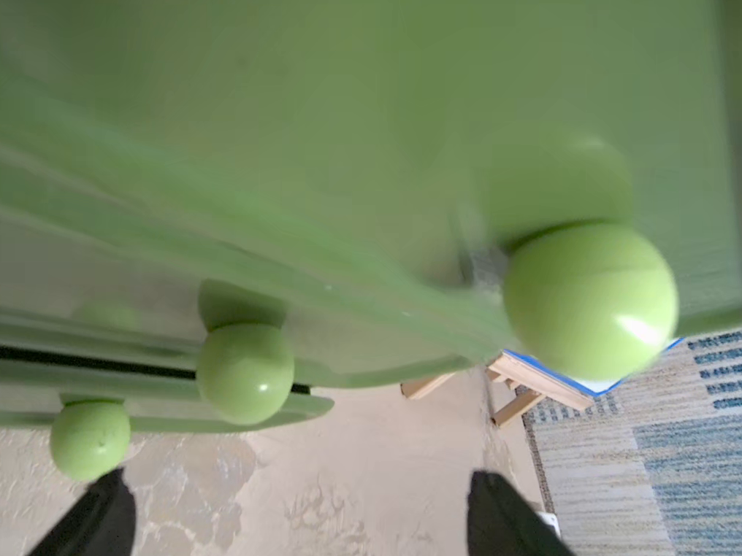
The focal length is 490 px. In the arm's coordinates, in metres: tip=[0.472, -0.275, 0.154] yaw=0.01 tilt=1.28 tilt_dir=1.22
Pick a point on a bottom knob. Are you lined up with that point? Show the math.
Bottom knob: at (89, 439)
Going straight down, the gripper lands at: (10, 546)
Gap right in the picture: about -0.008 m (measured parallel to the ground, though from here the point appears right of the landing spot)
Gap up in the picture: about 0.021 m
Picture right, in the arm's axes = (cos(yaw), sin(yaw)) = (cos(0.01), sin(0.01)) = (1.000, 0.010)
Picture up, in the arm's axes = (-sin(yaw), cos(yaw)) = (-0.010, 1.000)
Move = gap right * picture right + gap up * picture up = -0.008 * (1.000, 0.010) + 0.021 * (-0.010, 1.000) = (-0.008, 0.021) m
New position = tip + move = (0.472, -0.275) + (-0.008, 0.021) = (0.464, -0.254) m
Length of the move = sqrt((-0.008)^2 + 0.021^2) = 0.022 m
Lined up (within 0.02 m)? 0.022 >= 0.02, so no
